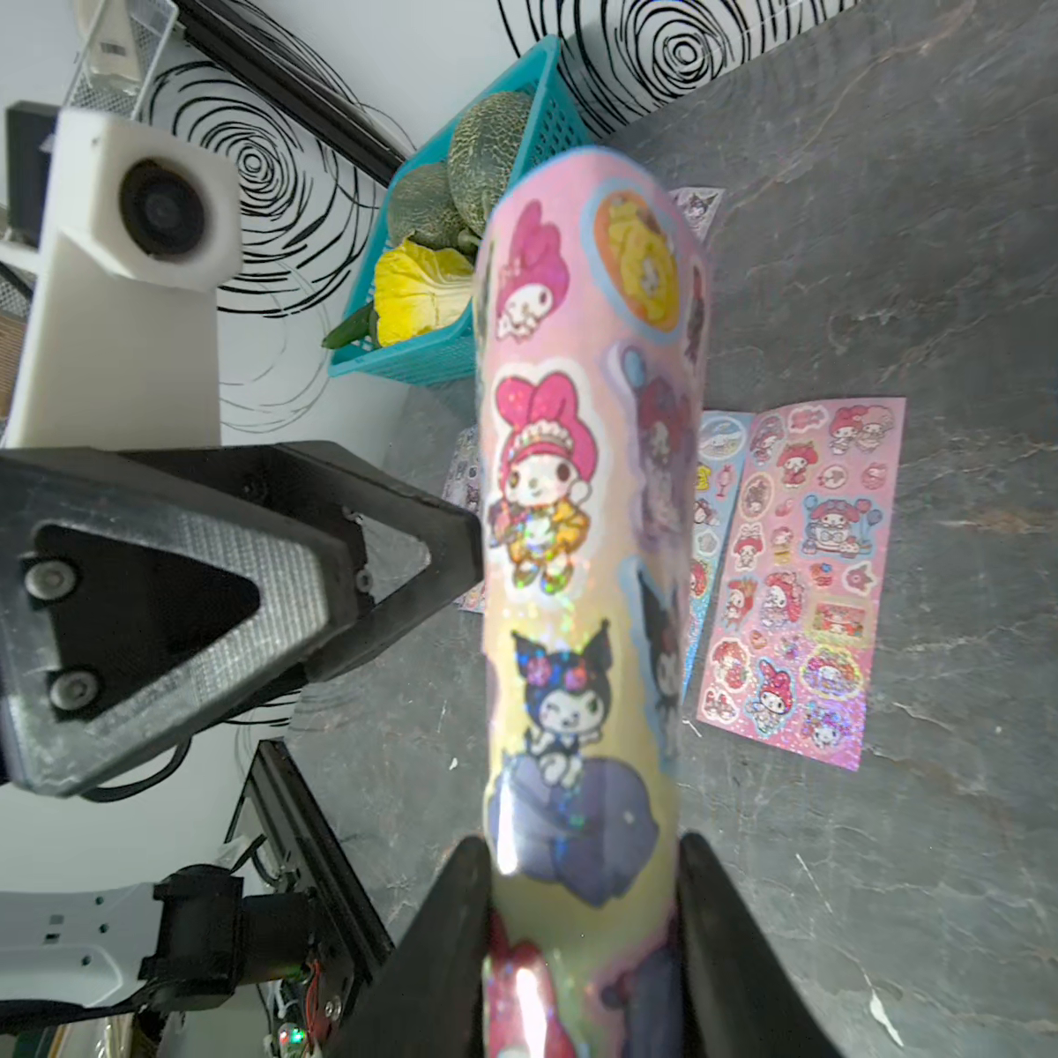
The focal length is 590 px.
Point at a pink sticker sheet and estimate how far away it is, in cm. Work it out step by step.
Pixel: (788, 659)
Opposite edges: (776, 746), (820, 402)
Size in the image = sqrt((820 - 776)^2 + (746 - 402)^2) = 347 px
Physical size ≈ 16.9 cm
Distance from the camera = focal length * physical size / size in the image = 590 * 16.9 / 347 = 28.7 cm
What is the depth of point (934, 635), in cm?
25.6
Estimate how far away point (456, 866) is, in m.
0.084
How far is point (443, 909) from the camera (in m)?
0.075
